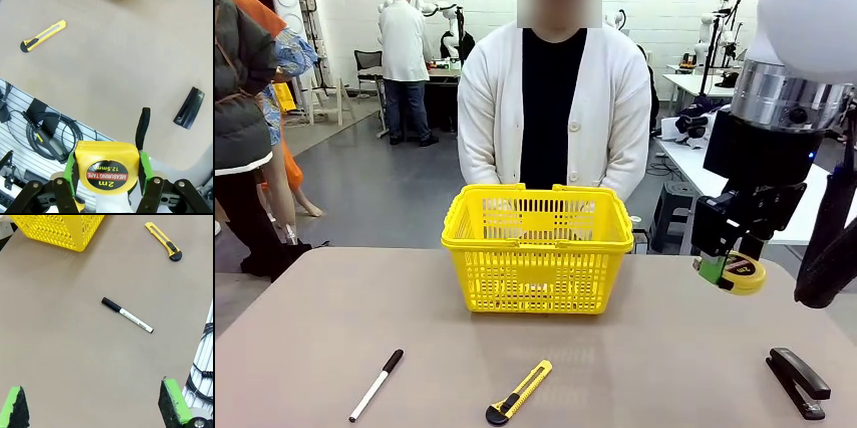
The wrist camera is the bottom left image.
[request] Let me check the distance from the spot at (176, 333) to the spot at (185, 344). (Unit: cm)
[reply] Around 3.3cm, point to point.
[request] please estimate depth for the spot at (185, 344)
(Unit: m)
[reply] 0.519m, roughly.
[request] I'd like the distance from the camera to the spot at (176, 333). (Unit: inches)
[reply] Approximately 20.9in.
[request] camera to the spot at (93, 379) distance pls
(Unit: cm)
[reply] Estimated at 50.7cm.
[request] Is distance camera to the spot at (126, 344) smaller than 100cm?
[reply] yep
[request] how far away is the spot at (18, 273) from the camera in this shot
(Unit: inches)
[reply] 24.4in or so.
